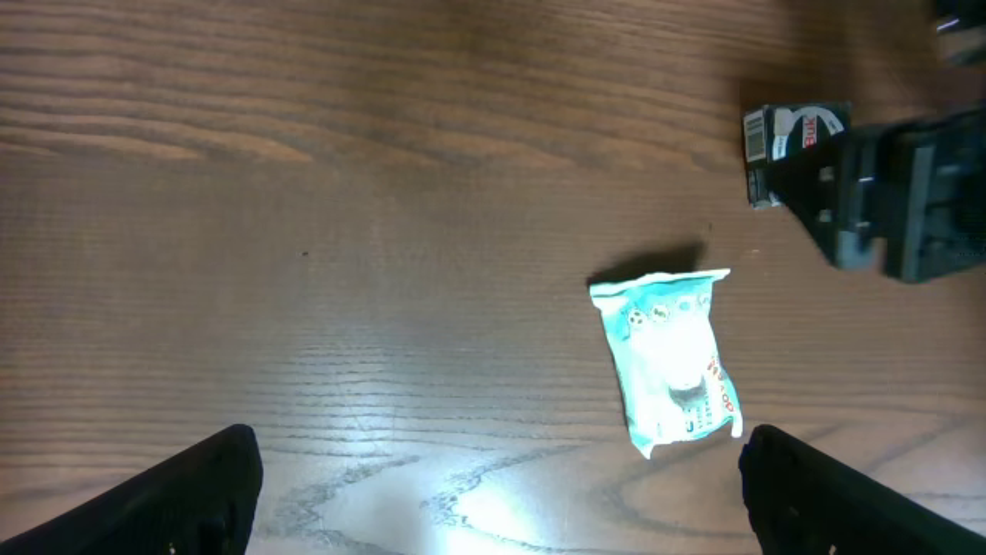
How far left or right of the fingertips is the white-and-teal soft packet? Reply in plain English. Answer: I'd say 118mm right.
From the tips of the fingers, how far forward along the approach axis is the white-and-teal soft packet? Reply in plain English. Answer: 184mm from the fingertips.
